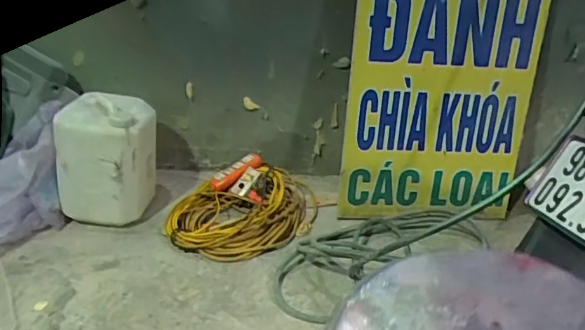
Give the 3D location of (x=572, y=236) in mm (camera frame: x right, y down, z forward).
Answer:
(439, 113, 791)

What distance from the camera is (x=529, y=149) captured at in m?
1.786

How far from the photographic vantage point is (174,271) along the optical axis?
141.2 cm

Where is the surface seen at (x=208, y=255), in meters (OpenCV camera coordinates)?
(-0.243, 0.263, 1.460)

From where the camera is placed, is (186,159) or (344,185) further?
(186,159)

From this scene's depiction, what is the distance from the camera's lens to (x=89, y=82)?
5.286 feet

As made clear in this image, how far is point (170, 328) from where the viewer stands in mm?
1244

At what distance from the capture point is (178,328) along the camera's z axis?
124.7cm

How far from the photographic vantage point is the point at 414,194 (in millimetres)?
1651

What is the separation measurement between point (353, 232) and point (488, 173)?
0.508m

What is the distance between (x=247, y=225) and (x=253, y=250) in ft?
0.253

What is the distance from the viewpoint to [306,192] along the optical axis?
68.33 inches

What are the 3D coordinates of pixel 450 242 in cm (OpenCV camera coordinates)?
(49.2, 24.1, 156.8)

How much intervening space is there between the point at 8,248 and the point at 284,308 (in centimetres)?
82.1

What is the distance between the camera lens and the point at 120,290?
1.351m

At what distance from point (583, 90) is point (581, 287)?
1.931m

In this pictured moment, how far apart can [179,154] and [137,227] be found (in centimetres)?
32.9

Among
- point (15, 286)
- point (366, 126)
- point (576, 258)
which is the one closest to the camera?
point (576, 258)

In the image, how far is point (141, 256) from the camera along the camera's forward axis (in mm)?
1454

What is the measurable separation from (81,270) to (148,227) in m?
0.231

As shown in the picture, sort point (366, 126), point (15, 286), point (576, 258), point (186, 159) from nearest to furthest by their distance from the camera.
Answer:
point (576, 258) < point (15, 286) < point (366, 126) < point (186, 159)

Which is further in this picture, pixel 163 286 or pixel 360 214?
pixel 360 214

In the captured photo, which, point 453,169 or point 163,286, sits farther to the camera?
point 453,169
